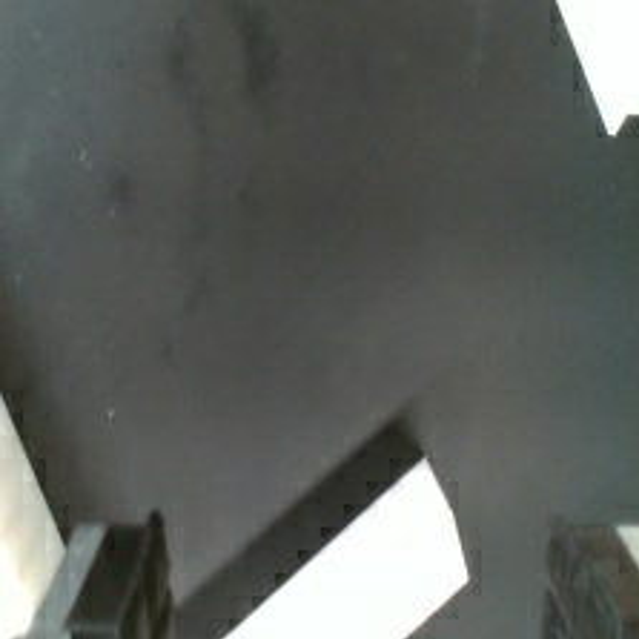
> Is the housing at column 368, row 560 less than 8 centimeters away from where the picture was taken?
Nope
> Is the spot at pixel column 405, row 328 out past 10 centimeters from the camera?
Yep
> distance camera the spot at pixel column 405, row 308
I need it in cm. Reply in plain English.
That's 20 centimeters.
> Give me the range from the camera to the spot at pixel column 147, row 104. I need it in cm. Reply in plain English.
Approximately 18 centimeters.
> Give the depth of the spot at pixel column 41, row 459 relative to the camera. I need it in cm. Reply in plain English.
It's 19 centimeters away.
